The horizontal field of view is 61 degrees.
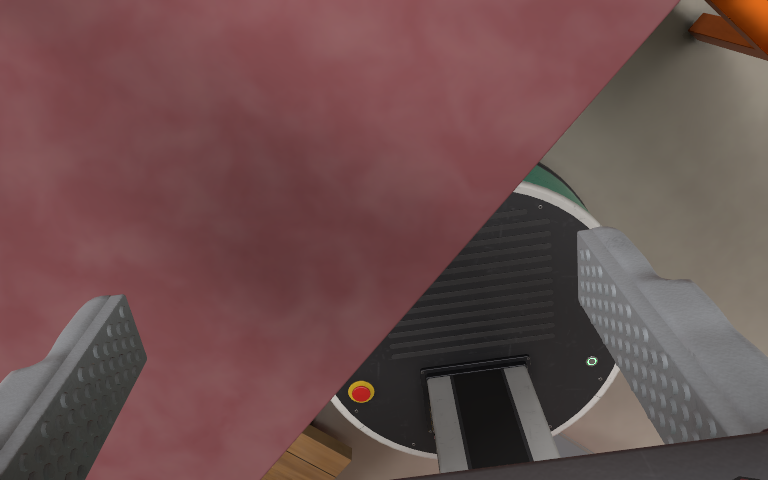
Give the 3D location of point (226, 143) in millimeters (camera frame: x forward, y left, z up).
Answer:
(427, 103, 63)

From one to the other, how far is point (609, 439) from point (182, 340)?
138.0cm

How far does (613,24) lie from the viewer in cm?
40.4

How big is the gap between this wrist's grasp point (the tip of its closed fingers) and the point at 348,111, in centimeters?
27.5

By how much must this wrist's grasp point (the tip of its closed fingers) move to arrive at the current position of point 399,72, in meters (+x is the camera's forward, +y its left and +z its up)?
(0.248, -0.017, 0.119)

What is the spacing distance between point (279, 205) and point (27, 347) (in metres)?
0.223

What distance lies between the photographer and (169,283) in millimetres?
469

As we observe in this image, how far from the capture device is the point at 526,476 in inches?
2.89

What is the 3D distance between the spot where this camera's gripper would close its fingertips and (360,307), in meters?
0.320

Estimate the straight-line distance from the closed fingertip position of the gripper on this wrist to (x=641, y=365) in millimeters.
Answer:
70

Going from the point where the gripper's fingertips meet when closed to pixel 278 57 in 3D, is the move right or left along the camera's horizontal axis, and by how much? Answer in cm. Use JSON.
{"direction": "left", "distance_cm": 5.8}

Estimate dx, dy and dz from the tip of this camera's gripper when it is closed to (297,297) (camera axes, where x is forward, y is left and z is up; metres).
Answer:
(0.312, 0.056, -0.028)

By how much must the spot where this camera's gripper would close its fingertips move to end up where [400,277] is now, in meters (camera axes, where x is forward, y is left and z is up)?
(0.308, -0.019, -0.013)

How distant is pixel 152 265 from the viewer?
462 mm

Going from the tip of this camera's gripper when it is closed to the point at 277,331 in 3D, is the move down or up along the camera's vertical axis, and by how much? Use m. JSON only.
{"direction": "down", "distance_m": 0.054}

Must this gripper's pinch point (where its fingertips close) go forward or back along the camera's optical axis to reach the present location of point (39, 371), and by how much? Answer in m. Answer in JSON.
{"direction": "back", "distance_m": 0.032}

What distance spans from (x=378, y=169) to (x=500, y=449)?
671 mm

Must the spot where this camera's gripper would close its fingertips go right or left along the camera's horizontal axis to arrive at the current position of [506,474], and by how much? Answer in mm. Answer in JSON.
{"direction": "right", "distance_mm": 21}

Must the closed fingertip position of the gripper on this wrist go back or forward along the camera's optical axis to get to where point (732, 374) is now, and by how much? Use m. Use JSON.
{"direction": "back", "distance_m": 0.062}

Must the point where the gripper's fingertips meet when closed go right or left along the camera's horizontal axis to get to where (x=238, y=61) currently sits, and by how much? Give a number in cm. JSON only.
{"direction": "left", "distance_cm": 8.3}
